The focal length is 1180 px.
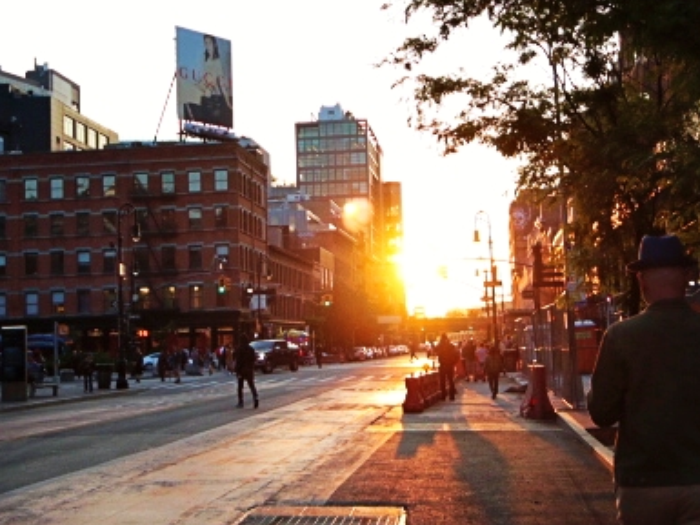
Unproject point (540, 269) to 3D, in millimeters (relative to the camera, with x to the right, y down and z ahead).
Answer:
(4206, 159, 25828)

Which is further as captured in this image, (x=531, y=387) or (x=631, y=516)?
(x=531, y=387)

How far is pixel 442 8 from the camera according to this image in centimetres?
1200

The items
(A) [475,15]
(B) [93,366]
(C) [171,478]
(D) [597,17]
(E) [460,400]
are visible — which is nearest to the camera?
(D) [597,17]

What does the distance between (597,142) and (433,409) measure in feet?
49.9

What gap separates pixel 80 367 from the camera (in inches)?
2519

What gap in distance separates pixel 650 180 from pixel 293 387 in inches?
1288

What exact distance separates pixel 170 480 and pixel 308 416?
40.0ft

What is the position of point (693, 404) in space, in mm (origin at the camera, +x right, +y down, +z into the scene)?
(1366, 563, 4666)

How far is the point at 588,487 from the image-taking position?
13.3 metres

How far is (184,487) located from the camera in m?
13.5

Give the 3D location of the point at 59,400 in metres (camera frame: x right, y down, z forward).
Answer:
(-9.58, 4.54, 39.42)

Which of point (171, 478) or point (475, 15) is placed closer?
point (475, 15)

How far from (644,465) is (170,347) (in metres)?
70.8

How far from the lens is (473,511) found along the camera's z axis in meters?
11.6

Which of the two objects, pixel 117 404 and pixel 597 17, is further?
pixel 117 404

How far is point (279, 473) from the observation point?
48.8 ft

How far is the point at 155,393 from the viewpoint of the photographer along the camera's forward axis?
4528cm

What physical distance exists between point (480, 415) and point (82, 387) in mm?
30010

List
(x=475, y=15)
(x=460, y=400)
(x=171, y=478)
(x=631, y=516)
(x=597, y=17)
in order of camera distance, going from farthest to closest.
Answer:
(x=460, y=400)
(x=171, y=478)
(x=475, y=15)
(x=597, y=17)
(x=631, y=516)

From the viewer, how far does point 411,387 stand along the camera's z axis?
27.3m

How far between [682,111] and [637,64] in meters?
6.59

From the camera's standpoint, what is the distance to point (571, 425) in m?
22.4
